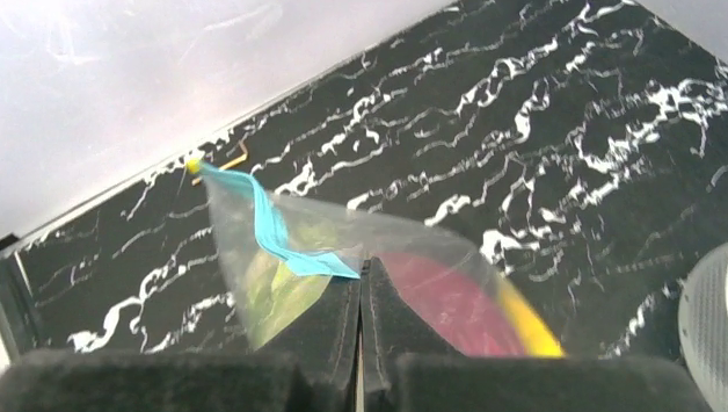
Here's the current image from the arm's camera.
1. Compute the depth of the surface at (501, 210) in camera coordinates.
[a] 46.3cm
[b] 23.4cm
a
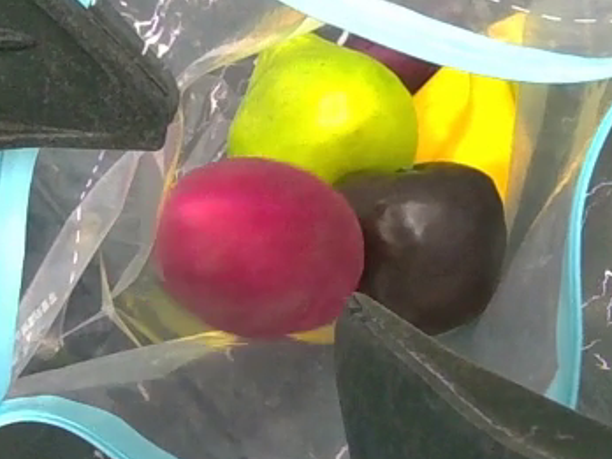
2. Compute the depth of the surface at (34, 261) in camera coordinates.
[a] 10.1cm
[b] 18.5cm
b
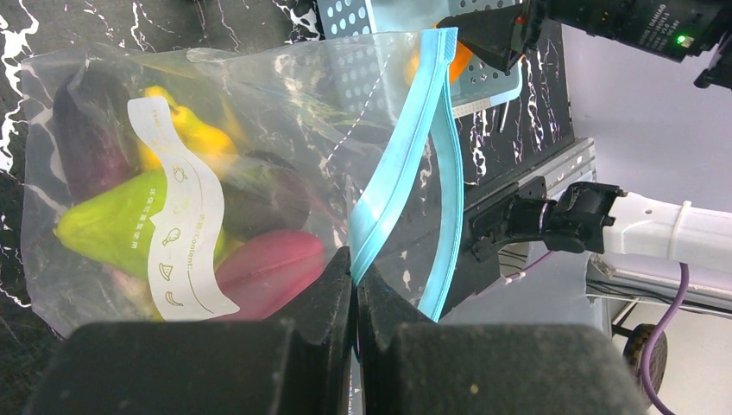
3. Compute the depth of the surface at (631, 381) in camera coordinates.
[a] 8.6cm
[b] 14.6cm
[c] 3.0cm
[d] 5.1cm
c
